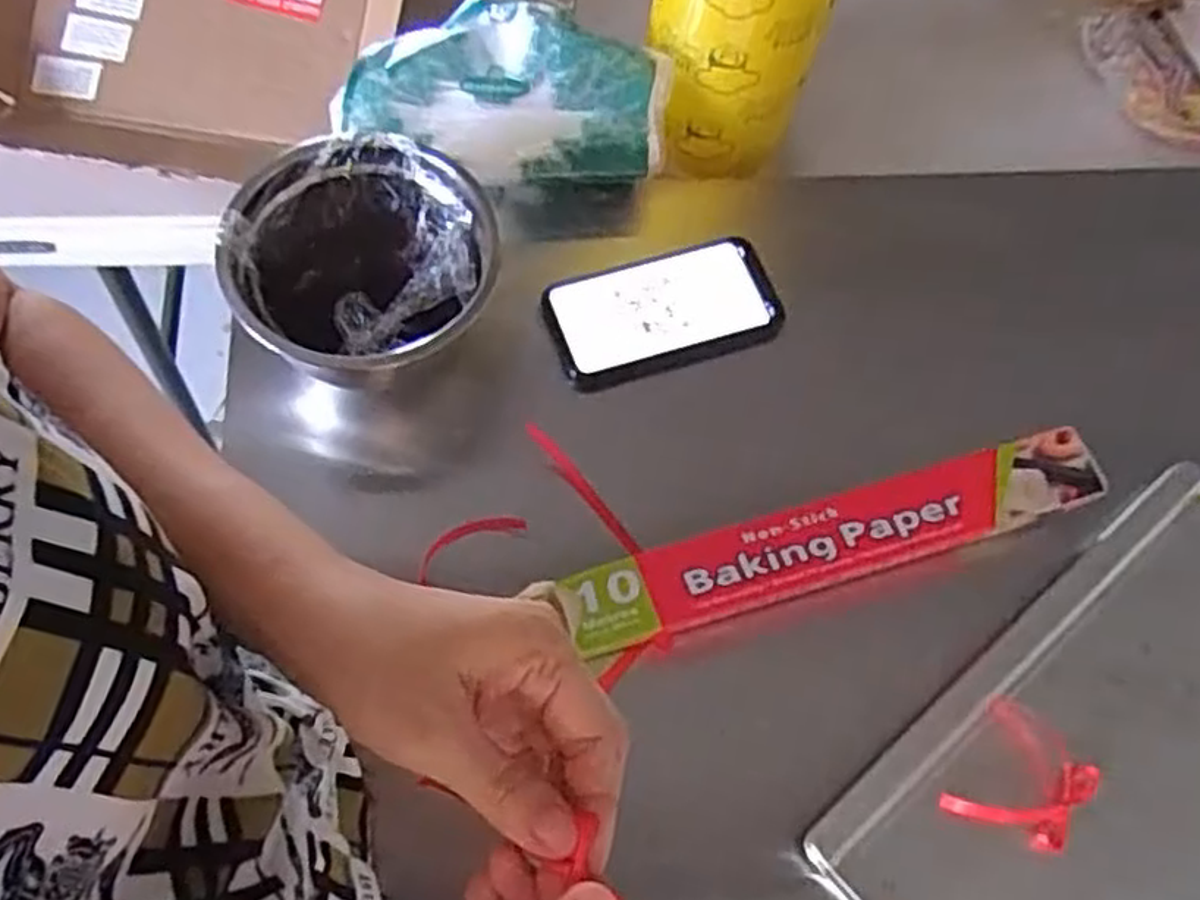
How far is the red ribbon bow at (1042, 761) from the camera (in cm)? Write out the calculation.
Edges: (991, 712), (1100, 780)
Real span ≈ 6.6 cm
Span in the image = √((1100 − 991)² + (780 − 712)²) = 128 px
Focal length ≈ 970 px
Distance = focal length × real span / span in the image = 970 × 6.6 / 128 = 50.0 cm
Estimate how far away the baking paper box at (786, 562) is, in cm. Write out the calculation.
Edges: (569, 626), (1088, 450)
Real span ≈ 30.1 cm
Span in the image = √((1088 − 569)² + (626 − 450)²) = 548 px
Distance = focal length × real span / span in the image = 970 × 30.1 / 548 = 53.3 cm
